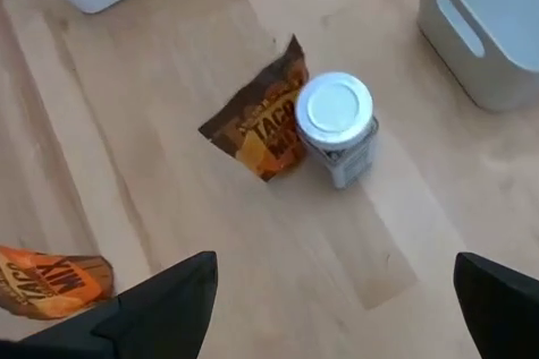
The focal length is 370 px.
Which way should I push the white-capped jar seen at (334, 111) to get it closer to the brown-and-orange packet seen at (250, 128): left or right, from the camera's view?
Options: left | right
left
Would pushing the white-capped jar seen at (334, 111) away from the orange taco mix packet seen at (43, 285) send it rightward in this image?
Options: yes | no
yes
Sweeping the orange taco mix packet seen at (43, 285) farther from the brown-and-orange packet seen at (250, 128): fingers go on which side of the orange taco mix packet seen at (43, 285), left or right, in the camera view?
Options: right | left
right
If a printer prints this photo starting from its top edge, which of the brown-and-orange packet seen at (250, 128) or the orange taco mix packet seen at (43, 285) gets printed first?
Options: the orange taco mix packet | the brown-and-orange packet
the brown-and-orange packet
